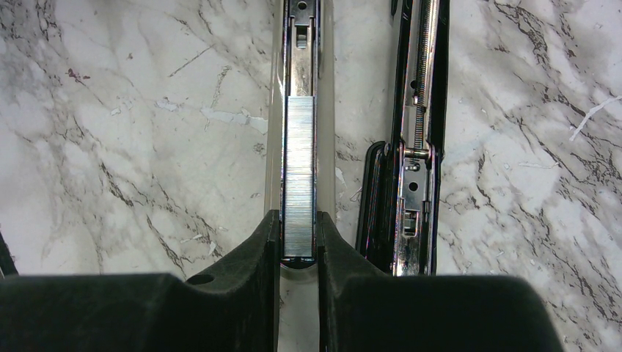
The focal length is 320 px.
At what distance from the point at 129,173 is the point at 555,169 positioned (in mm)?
225

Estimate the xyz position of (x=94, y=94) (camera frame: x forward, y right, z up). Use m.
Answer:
(0.180, -0.124, 0.048)

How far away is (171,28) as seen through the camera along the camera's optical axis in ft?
0.598

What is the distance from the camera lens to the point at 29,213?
6.83 inches

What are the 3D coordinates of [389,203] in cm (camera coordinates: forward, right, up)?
(13.9, 3.4, -1.1)

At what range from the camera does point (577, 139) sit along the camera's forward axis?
6.42 inches

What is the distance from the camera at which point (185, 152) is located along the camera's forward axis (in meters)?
0.173

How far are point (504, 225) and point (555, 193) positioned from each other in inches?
1.24

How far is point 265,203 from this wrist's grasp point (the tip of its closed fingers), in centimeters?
2.7

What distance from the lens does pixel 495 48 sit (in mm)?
171

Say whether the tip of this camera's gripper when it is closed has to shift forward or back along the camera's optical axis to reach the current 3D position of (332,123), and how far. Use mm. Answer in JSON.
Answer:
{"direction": "forward", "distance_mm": 21}

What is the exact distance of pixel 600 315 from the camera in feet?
0.500

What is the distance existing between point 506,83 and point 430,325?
178 mm

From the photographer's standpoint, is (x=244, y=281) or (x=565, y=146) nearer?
(x=244, y=281)

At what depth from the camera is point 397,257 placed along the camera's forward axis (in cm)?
13.4

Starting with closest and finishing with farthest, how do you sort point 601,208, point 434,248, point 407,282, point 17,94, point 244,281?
point 407,282, point 244,281, point 434,248, point 601,208, point 17,94

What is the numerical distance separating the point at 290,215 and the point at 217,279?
6.6cm

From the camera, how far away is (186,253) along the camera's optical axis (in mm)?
166

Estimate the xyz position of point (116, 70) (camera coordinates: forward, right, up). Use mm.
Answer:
(181, -112, 62)

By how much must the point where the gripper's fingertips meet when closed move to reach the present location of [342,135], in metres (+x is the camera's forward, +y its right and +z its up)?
(0.020, 0.021, 0.042)

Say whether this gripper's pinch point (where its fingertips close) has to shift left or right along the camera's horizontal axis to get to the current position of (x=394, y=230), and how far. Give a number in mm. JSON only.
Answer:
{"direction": "right", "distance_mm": 40}

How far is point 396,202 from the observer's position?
0.137m

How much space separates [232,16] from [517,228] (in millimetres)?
191

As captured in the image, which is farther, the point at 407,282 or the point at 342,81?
the point at 342,81

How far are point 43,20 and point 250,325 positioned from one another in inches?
9.01

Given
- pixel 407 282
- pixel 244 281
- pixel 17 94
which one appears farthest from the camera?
pixel 17 94

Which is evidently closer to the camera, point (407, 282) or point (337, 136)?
point (407, 282)
